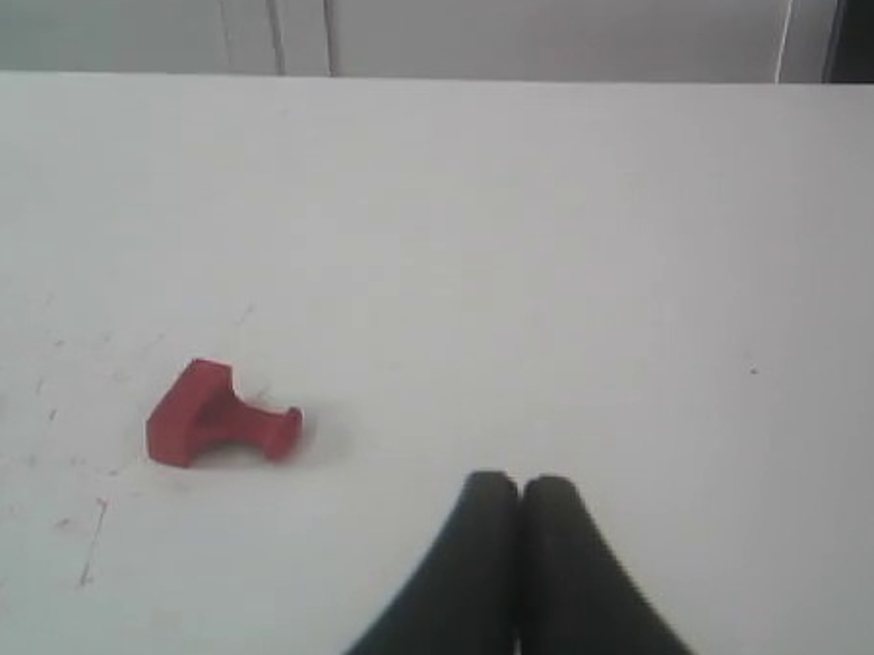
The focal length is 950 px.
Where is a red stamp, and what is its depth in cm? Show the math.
Location: (218, 417)
Opposite edges: (219, 363), (225, 448)
Size in the image = sqrt((225 - 219)**2 + (448 - 363)**2) = 85 px
Physical size ~ 3.5 cm
Depth = focal length * physical size / size in the image = 950 * 3.5 / 85 = 39.1 cm
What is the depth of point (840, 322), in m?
0.460
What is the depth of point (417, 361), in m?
0.436
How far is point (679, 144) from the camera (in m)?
0.620
